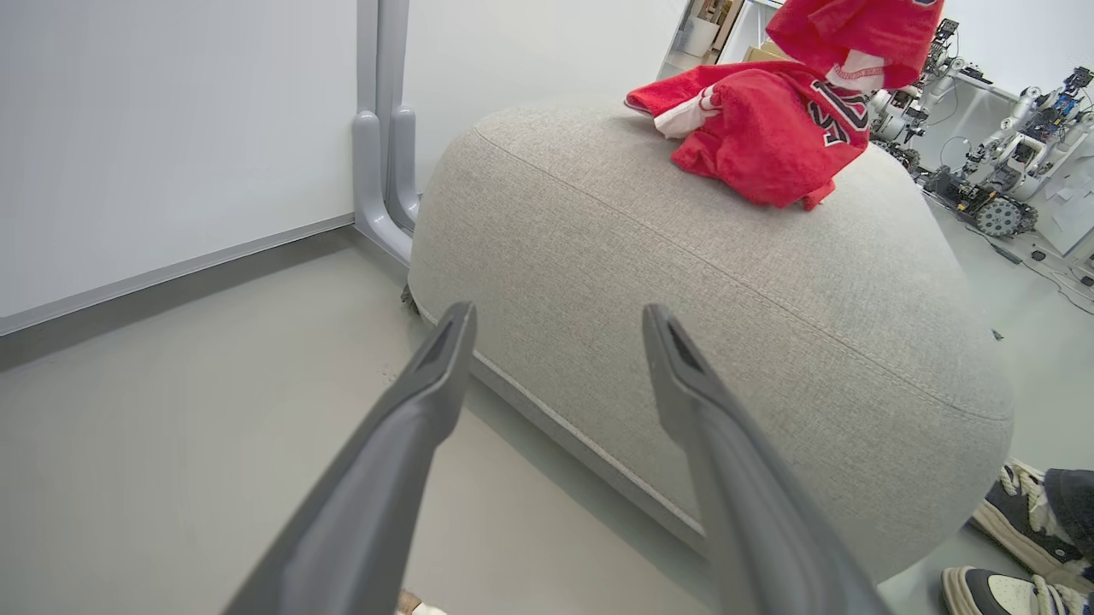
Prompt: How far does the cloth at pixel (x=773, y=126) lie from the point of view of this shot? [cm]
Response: 31.6cm

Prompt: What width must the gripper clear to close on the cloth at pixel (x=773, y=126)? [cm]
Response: 11.3cm

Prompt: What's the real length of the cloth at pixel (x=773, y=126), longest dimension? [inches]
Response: 7.0in

